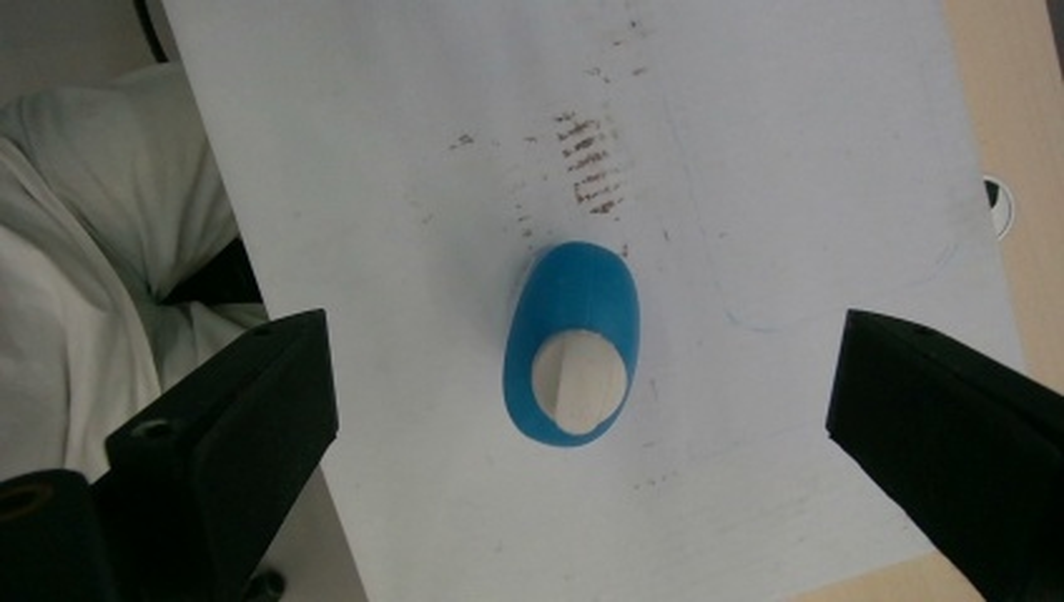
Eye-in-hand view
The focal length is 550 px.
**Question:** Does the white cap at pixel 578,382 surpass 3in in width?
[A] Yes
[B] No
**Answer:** B

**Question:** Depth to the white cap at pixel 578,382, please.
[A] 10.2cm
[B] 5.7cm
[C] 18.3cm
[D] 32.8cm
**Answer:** C

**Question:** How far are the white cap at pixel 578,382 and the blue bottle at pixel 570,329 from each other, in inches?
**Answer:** 0.8in

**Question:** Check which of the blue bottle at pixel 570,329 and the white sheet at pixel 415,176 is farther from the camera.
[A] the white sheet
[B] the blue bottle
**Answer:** A

